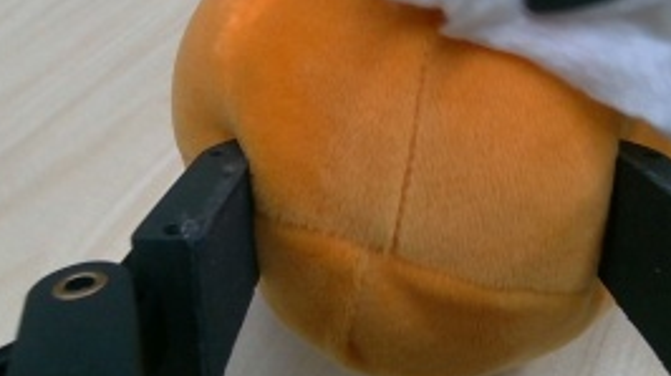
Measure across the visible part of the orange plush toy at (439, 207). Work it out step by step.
Real size ≈ 8.5 cm
Endpoints: (187, 31), (593, 314)
Size in pixels = √((593 - 187)² + (314 - 31)²) = 495 px
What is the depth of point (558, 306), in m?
0.085
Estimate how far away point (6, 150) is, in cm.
22.1
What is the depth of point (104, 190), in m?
0.208
